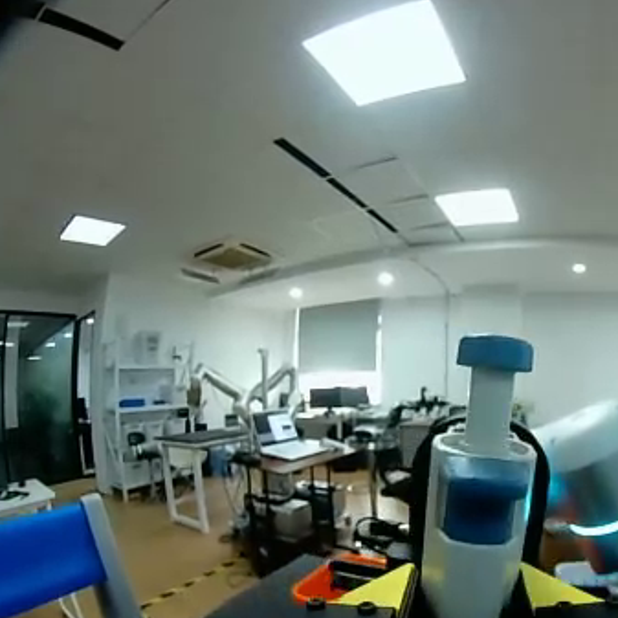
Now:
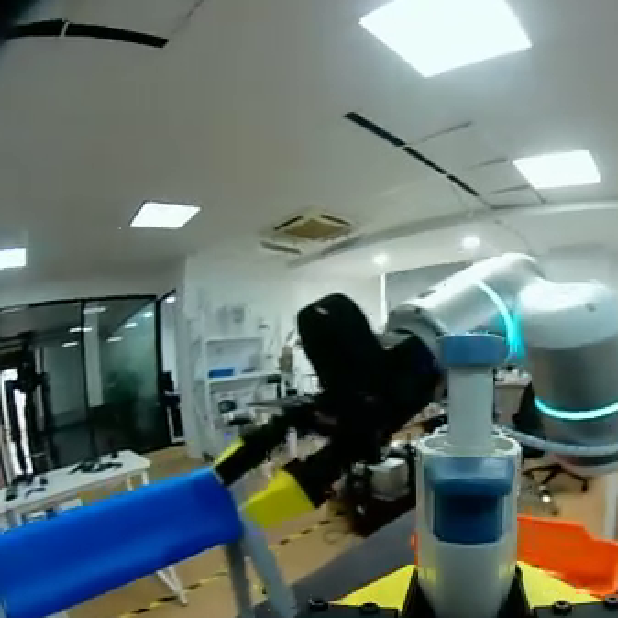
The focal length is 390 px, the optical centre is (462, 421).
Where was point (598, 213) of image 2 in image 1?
[515, 252]
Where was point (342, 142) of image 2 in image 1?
[268, 169]
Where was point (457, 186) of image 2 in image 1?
[376, 221]
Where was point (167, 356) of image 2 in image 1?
[82, 381]
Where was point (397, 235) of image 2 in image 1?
[314, 269]
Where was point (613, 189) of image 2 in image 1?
[531, 228]
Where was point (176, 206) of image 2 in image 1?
[104, 222]
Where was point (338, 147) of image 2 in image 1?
[263, 174]
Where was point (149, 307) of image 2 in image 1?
[69, 327]
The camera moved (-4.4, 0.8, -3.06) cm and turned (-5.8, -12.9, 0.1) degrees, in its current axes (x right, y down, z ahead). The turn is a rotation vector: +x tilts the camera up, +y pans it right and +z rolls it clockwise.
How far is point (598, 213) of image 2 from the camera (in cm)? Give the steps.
Same point in image 1: (515, 252)
Lens distortion: too large to triangulate
Depth ≈ 336.4 cm
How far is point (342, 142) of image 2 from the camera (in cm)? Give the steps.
Same point in image 1: (268, 169)
Lens distortion: too large to triangulate
Depth ≈ 205.3 cm
